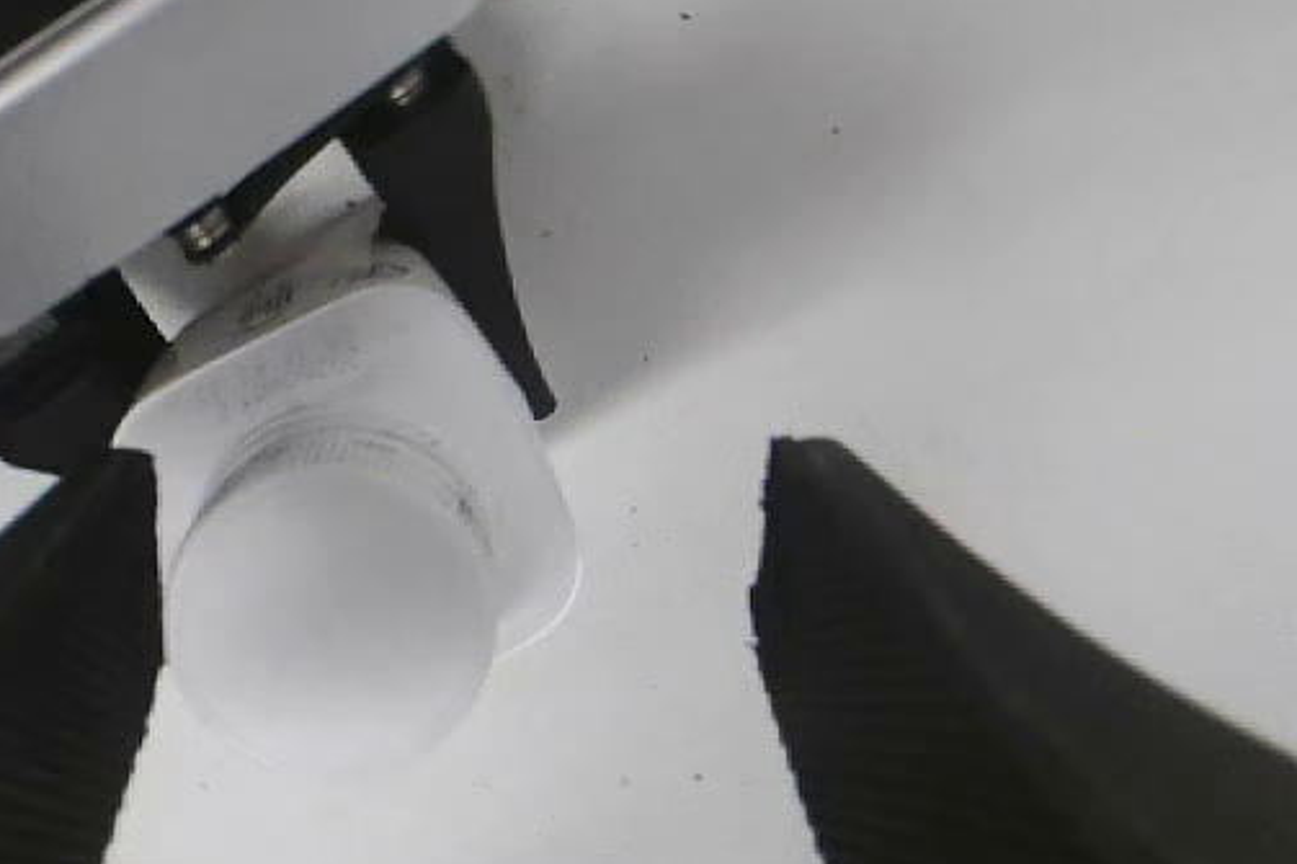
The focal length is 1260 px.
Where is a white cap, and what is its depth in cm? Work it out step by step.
Position in the image: (331, 615)
Endpoints: (305, 769), (362, 425)
Span in the image = sqrt((362 - 305)^2 + (769 - 425)^2) = 349 px
Physical span: about 4.0 cm
Depth = focal length * physical span / span in the image = 1260 * 4.0 / 349 = 14.4 cm
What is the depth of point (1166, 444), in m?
0.27
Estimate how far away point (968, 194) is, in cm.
26.5
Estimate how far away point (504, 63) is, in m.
0.26
